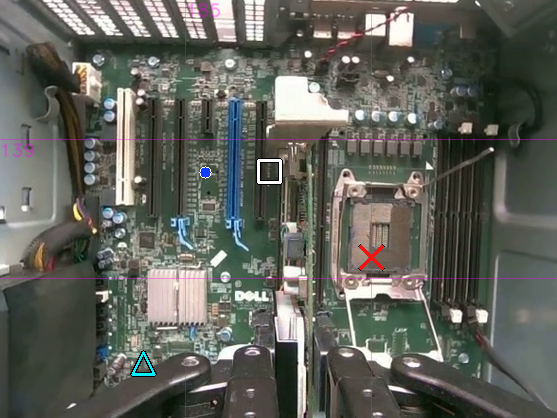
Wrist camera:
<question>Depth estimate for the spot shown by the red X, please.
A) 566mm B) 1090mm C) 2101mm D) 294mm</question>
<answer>D</answer>
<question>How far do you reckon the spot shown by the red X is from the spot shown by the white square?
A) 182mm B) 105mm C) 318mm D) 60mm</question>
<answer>B</answer>
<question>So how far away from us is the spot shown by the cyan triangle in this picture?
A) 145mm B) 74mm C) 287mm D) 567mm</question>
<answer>C</answer>
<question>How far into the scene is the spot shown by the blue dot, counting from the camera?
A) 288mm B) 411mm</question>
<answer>A</answer>
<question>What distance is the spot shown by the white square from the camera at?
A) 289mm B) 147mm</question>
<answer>A</answer>
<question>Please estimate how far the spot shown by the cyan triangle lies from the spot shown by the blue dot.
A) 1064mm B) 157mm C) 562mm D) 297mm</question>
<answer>B</answer>
